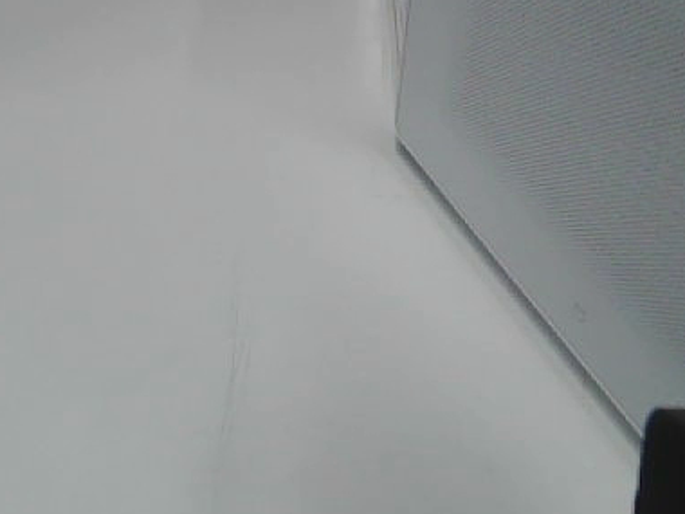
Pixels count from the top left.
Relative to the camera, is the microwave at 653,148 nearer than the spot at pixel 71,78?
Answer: yes
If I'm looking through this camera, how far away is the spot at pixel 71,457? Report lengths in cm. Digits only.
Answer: 40.6
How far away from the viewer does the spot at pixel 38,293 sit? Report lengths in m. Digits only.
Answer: 0.473
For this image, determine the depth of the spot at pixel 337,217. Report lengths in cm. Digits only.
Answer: 52.1
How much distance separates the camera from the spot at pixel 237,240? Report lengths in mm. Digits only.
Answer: 504
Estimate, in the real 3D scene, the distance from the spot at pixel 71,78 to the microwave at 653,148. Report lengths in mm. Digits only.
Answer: 404
